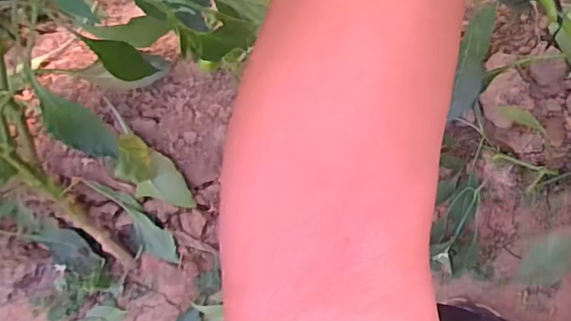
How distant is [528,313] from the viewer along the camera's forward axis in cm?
61.0

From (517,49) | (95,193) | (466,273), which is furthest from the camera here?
(95,193)

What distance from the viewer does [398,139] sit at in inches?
7.18

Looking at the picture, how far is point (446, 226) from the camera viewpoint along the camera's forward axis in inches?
24.95

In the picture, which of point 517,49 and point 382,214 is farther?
point 517,49

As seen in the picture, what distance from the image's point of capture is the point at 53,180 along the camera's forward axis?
714 millimetres

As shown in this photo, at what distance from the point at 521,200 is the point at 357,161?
20.89 inches

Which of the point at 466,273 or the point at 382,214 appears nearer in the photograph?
the point at 382,214

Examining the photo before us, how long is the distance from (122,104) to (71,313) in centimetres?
32.5

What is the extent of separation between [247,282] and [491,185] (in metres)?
0.514

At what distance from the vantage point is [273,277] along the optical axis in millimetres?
186

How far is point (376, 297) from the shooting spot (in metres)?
0.175

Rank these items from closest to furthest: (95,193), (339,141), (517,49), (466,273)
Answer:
1. (339,141)
2. (517,49)
3. (466,273)
4. (95,193)

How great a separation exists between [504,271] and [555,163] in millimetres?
159

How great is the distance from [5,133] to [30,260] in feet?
0.873

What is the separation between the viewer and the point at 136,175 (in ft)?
2.170

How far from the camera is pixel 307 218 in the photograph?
0.599 feet

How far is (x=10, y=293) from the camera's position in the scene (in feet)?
2.798

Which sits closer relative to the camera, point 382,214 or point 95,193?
point 382,214

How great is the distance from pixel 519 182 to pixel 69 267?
2.127 ft

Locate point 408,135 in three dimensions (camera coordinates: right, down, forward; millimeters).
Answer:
(47, -10, 184)

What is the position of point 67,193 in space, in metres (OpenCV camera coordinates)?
(-0.270, 0.042, 0.727)

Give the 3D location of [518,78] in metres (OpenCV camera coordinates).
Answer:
(0.269, -0.095, 0.539)
